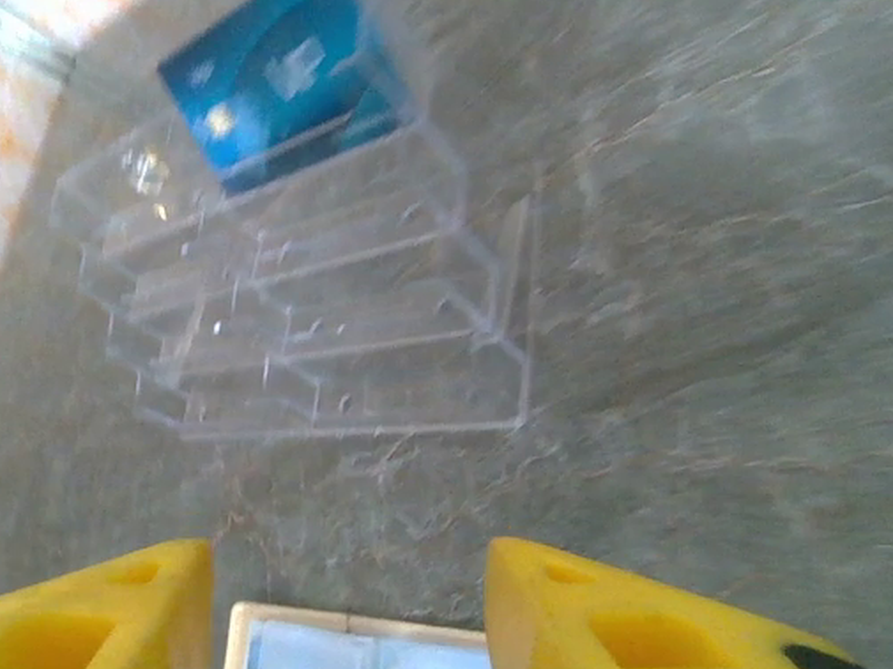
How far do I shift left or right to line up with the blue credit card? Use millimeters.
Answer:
18 mm left.
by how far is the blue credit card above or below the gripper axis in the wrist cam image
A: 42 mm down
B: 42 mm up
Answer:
B: 42 mm up
